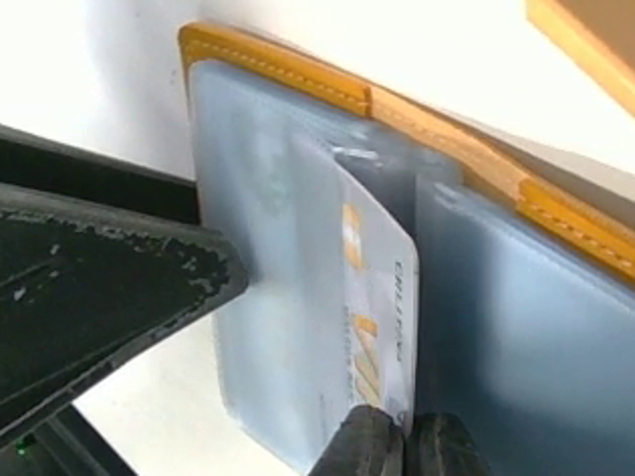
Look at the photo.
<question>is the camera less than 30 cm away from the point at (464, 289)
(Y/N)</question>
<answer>Y.</answer>
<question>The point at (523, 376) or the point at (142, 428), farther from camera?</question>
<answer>The point at (142, 428).</answer>
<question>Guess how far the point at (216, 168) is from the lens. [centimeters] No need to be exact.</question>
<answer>19 cm.</answer>
